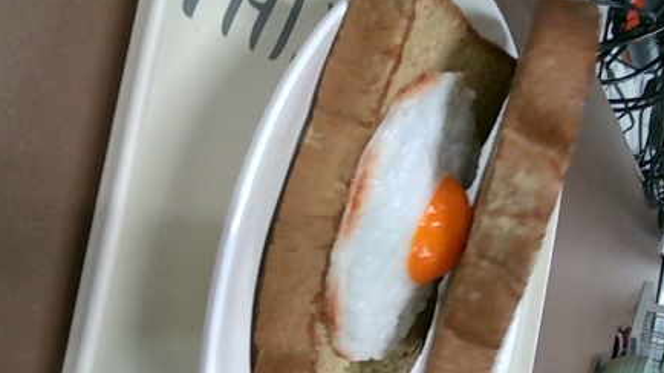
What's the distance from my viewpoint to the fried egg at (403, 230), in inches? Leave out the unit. 7
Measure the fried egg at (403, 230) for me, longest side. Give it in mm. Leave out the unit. 90
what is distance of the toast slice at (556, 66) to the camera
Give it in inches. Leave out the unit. 6
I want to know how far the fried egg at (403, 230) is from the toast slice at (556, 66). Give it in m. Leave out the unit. 0.06
